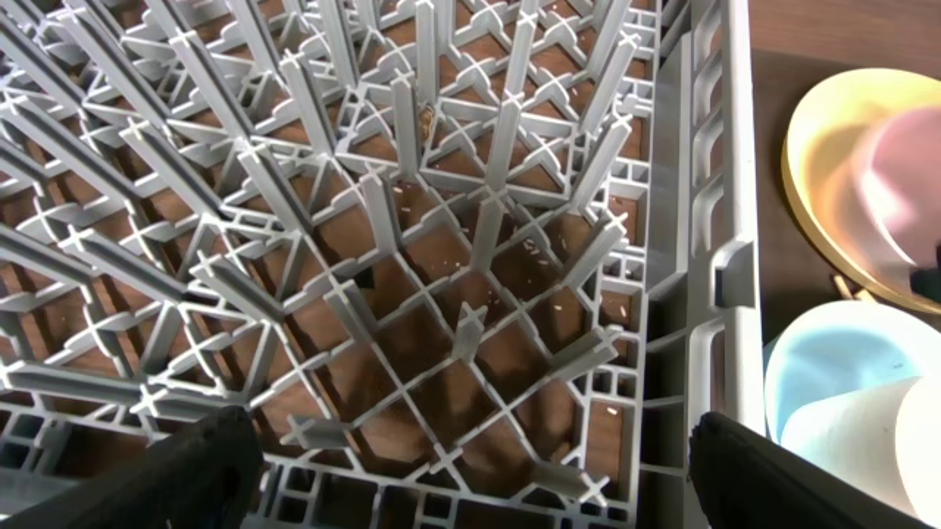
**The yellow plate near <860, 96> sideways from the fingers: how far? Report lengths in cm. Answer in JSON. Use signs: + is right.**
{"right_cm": 28}

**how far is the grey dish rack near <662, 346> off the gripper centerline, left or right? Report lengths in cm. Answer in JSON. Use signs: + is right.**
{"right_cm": 10}

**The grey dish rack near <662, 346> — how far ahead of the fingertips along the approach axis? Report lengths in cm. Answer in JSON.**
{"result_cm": 13}

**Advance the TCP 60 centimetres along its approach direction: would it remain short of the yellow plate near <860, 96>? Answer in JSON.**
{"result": false}

